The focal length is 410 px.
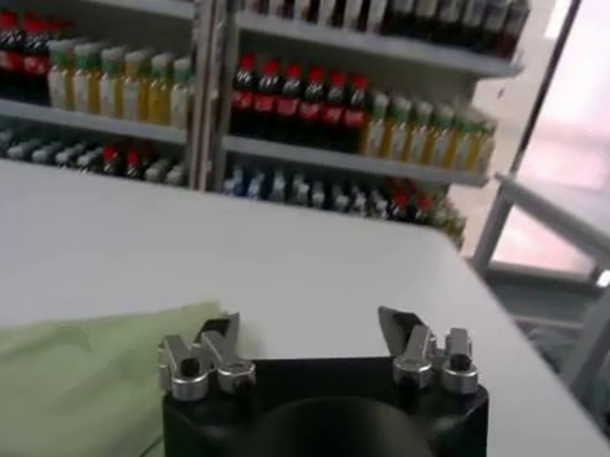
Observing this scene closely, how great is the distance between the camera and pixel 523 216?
6.696 feet

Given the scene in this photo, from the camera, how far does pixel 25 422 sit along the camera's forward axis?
0.771ft

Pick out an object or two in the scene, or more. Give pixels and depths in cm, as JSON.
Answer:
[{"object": "cloth", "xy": [36, 371], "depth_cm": 26.9}]

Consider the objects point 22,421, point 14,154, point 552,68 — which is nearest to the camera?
point 22,421

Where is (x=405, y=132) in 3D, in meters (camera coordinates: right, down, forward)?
(0.318, -0.304, 1.309)

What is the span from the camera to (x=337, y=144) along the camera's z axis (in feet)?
4.42

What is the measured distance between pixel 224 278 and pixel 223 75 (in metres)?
0.96

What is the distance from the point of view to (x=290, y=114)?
4.200 ft

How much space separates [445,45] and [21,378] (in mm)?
1346

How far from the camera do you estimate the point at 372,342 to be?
370mm

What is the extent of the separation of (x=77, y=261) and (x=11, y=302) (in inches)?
3.07

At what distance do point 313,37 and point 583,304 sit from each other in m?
2.02

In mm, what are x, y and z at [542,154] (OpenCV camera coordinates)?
(1108, -345, 1927)

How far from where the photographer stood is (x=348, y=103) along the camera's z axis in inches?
50.73

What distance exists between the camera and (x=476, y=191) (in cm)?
185.2

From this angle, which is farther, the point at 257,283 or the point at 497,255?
the point at 497,255

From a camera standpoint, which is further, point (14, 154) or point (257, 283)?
point (14, 154)

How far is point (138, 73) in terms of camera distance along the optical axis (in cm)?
123.1
